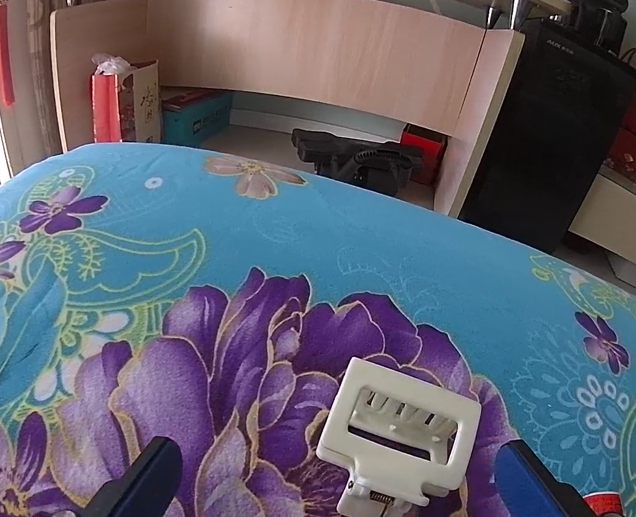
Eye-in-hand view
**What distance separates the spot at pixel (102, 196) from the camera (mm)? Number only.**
232

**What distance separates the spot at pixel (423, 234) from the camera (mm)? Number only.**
239

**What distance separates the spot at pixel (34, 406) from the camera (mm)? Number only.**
111

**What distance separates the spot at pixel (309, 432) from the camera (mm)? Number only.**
129

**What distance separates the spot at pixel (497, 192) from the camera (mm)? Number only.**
1039

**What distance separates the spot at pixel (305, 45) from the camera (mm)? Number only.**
1110

